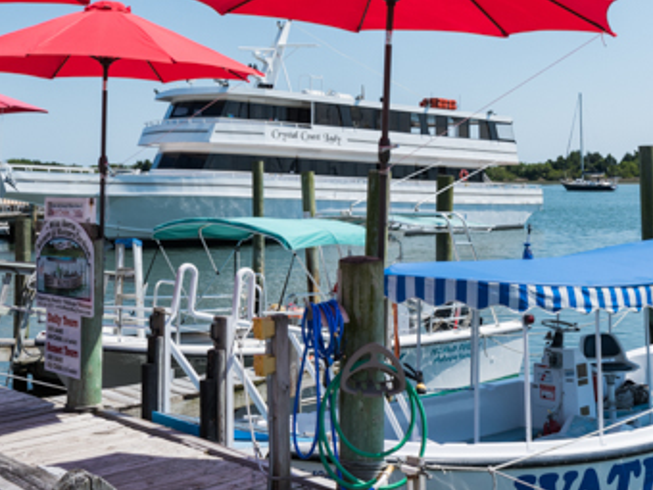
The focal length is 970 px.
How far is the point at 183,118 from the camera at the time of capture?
3294 centimetres

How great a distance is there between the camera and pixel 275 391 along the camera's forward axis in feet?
17.0

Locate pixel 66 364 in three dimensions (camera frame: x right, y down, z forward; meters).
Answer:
(-1.84, 0.84, 6.80)

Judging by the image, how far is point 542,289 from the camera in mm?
6970

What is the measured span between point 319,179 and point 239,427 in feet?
90.2

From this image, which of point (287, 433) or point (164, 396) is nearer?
point (287, 433)

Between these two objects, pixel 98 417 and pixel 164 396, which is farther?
pixel 164 396

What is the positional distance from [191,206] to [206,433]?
25.1 metres

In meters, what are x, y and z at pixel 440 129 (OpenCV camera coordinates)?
(4.72, -4.84, 40.89)

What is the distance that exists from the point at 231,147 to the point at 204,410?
25690 mm

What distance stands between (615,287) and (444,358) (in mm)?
6188

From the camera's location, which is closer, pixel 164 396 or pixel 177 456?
pixel 177 456

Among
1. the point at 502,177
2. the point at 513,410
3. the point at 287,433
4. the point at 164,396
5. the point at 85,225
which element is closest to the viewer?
the point at 287,433

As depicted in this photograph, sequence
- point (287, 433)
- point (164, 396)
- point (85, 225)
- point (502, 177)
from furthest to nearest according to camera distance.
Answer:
point (502, 177)
point (164, 396)
point (85, 225)
point (287, 433)

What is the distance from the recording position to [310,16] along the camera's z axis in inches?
296

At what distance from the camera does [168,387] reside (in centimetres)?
825

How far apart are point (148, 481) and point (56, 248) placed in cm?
201

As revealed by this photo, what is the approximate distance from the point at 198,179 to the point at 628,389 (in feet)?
77.2

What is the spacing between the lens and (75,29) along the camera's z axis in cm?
721

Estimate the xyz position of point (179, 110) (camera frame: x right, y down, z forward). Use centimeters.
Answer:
(-513, -469, 3337)

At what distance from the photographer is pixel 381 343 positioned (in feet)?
17.2

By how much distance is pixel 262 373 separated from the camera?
561 centimetres

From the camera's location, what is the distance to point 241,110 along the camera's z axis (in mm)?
32935
